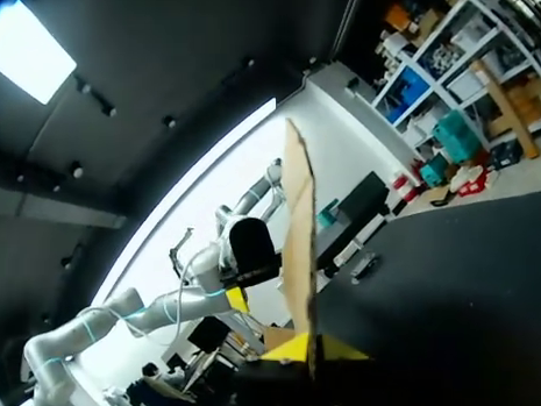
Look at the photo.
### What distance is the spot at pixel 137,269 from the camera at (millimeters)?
3370

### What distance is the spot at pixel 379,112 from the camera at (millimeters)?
3154

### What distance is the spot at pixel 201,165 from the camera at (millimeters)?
3180

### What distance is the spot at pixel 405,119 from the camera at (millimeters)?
2902

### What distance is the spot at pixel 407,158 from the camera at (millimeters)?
3150

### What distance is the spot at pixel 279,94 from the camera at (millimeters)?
3456

